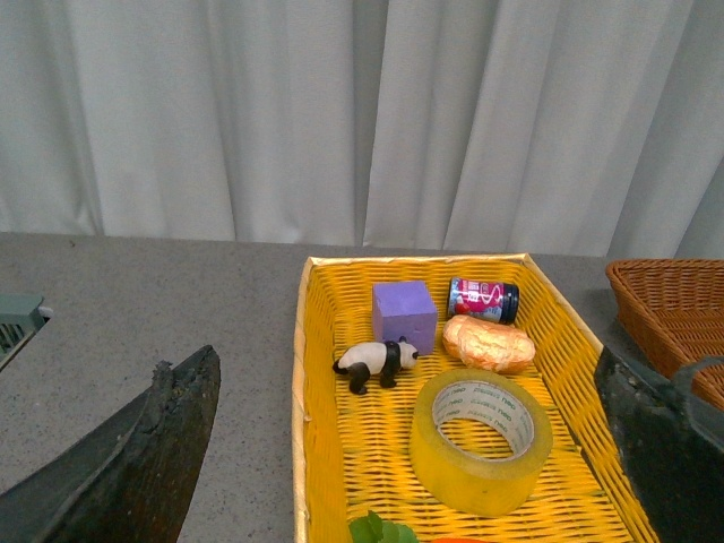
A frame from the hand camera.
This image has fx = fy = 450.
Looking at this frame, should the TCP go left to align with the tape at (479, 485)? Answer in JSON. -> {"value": false}
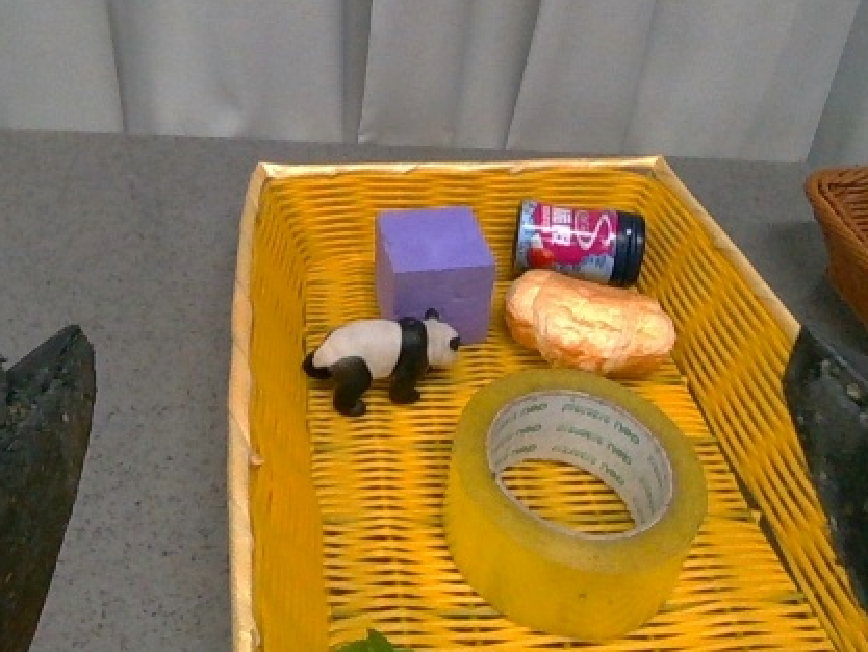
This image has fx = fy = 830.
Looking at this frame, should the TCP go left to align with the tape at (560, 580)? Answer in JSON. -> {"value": false}
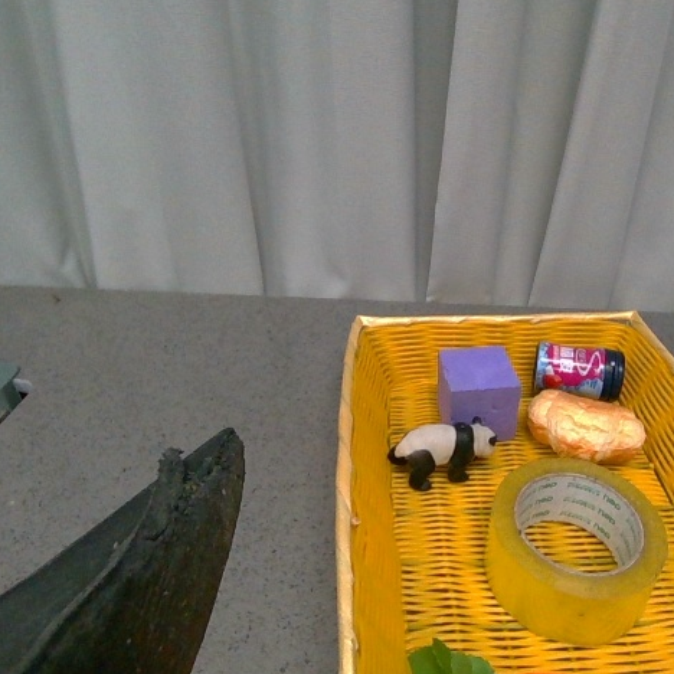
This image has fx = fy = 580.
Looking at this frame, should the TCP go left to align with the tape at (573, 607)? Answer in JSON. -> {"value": false}
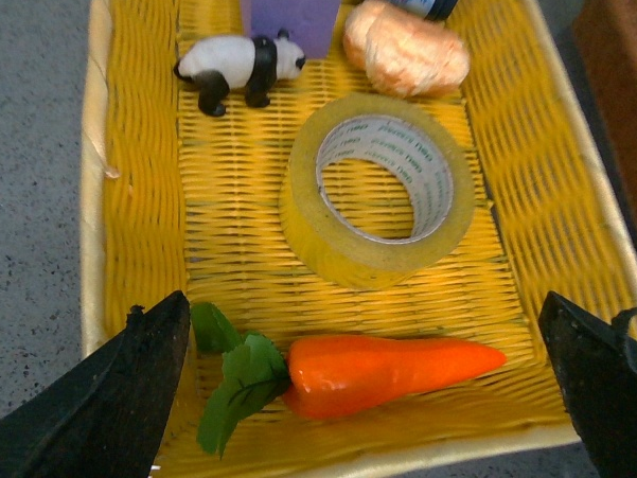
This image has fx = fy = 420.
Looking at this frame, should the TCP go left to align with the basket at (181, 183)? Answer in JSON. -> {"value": true}
